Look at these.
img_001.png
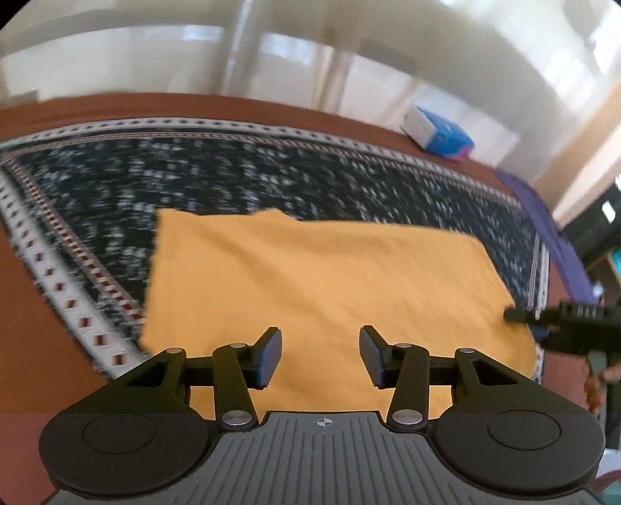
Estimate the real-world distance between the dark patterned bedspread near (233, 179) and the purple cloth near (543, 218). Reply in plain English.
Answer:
685 mm
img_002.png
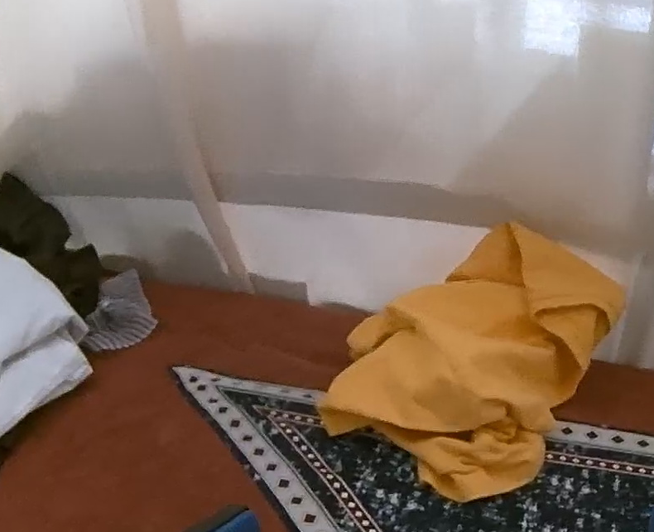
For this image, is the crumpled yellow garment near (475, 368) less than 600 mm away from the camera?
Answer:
Yes.
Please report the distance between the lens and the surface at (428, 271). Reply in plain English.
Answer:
That's 629 mm.
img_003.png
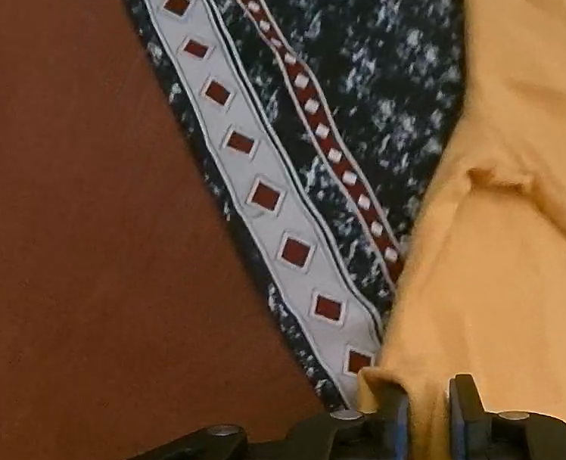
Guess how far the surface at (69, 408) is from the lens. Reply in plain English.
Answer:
The depth is 143 mm.
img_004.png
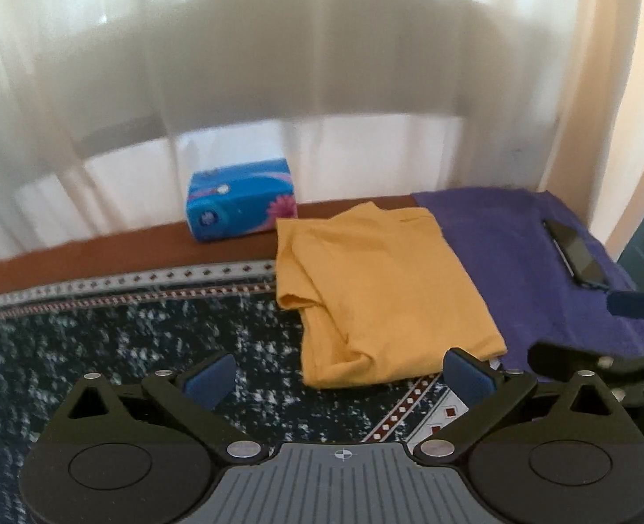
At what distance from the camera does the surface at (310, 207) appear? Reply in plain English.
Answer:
The camera is 448 mm from the surface at (310, 207).
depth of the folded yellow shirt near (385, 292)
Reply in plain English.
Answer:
I'd say 326 mm.
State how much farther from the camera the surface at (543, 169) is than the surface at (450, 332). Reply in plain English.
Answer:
Around 226 mm deeper.
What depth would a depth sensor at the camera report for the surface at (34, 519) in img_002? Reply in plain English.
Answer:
Close to 463 mm.
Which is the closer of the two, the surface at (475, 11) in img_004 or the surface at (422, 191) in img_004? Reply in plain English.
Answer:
The surface at (475, 11) in img_004 sits closer.
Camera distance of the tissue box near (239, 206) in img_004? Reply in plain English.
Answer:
Around 376 mm.
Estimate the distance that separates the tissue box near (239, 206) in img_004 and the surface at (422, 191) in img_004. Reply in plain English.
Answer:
I'd say 279 mm.
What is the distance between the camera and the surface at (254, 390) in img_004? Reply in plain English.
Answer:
I'd estimate 256 mm.
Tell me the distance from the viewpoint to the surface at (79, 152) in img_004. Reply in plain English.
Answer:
Roughly 359 mm.
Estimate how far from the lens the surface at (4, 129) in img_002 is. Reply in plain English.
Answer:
Its depth is about 759 mm.
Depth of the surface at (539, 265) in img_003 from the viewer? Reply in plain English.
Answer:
Roughly 220 mm from the viewpoint.
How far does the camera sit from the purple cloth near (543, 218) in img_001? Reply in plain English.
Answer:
Looks like 551 mm.
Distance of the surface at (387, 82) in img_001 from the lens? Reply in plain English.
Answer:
It's 449 mm away.
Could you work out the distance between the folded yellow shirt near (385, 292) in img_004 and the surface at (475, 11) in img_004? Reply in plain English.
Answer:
Around 400 mm, point to point.
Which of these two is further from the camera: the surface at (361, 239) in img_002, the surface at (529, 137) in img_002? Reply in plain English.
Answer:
The surface at (361, 239) in img_002 is more distant.
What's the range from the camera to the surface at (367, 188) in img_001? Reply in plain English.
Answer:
The depth is 336 mm.
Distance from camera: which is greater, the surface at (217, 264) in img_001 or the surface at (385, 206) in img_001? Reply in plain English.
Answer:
The surface at (385, 206) in img_001 is further away.
